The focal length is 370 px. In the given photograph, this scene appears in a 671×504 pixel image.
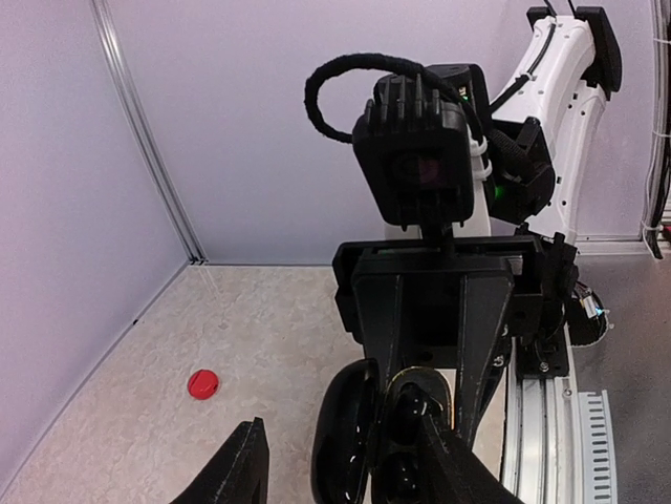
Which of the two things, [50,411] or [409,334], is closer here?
[409,334]

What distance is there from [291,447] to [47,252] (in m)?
0.561

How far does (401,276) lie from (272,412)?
378 mm

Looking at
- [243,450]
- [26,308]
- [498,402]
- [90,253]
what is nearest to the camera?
[243,450]

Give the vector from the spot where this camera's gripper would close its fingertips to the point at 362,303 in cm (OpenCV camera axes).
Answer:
(0.9, -3.0, 5.8)

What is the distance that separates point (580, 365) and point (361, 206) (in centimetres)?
47.2

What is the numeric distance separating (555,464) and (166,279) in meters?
0.856

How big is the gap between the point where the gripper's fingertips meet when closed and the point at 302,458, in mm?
352

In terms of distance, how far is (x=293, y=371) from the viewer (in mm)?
510

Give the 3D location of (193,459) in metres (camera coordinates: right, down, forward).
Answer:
(-0.187, 0.269, 0.408)

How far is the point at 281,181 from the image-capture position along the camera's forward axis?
0.725 meters

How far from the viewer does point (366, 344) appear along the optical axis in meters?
0.140

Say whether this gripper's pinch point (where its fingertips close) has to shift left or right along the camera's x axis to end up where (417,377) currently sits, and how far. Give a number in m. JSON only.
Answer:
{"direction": "right", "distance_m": 0.024}

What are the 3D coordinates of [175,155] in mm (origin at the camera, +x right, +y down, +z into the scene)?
(-367, -221, 774)

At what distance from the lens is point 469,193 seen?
0.121m

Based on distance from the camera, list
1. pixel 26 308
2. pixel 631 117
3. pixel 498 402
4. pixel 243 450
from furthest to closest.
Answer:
pixel 26 308
pixel 631 117
pixel 498 402
pixel 243 450

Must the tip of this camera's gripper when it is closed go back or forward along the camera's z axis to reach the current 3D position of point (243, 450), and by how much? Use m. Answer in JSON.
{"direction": "back", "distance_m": 0.019}

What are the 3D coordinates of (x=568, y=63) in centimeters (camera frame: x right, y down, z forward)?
(22.3, -18.2, 27.6)

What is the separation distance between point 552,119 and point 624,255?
414 millimetres

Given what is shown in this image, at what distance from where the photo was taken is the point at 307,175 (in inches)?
27.54

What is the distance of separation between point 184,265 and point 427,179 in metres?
0.891

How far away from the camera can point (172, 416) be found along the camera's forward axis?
47.6 centimetres

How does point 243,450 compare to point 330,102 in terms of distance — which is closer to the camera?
point 243,450

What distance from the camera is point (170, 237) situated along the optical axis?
857 mm

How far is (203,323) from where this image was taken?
650 millimetres

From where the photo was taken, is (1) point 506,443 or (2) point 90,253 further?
(2) point 90,253

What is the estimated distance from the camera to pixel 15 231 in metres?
0.482
